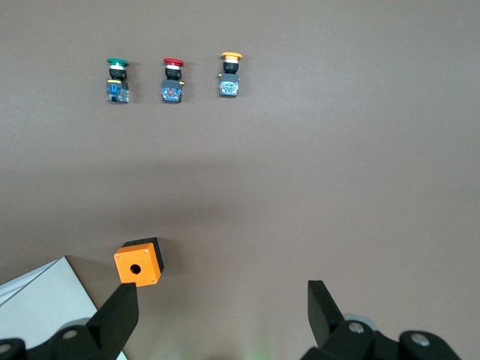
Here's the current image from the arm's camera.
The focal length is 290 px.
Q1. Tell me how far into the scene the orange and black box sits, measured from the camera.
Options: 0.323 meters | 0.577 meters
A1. 0.577 meters

